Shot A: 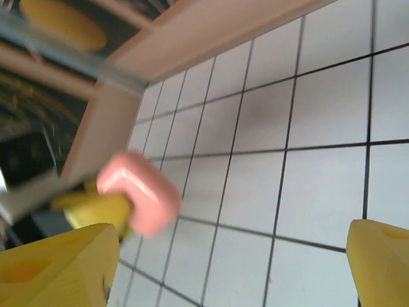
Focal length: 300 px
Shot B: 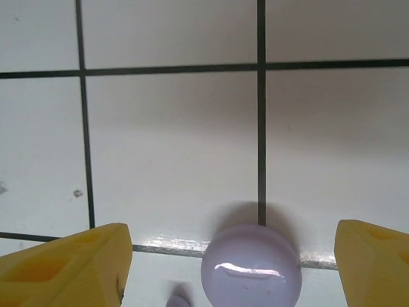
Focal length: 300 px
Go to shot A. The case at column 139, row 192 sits 4.7 inches from the gripper's fingertips.
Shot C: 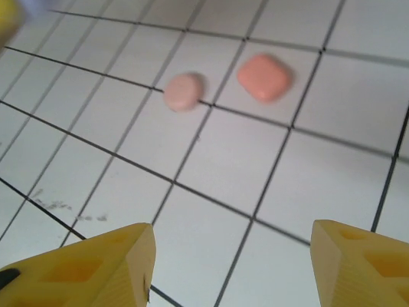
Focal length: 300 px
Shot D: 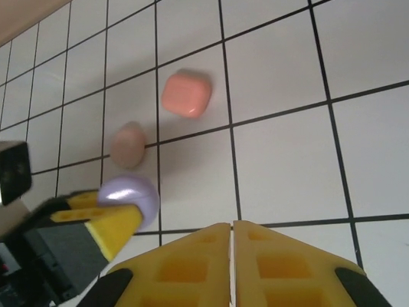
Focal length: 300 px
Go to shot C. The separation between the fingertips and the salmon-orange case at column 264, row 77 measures 10.1 inches.
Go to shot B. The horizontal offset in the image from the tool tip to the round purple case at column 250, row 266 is 0.4 inches right.
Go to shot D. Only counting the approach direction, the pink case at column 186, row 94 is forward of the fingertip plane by 9.4 inches.
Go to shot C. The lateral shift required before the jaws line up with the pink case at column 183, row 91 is 2.1 inches left.
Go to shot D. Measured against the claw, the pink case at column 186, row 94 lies left.
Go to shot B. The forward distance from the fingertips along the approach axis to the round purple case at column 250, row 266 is 1.3 inches.
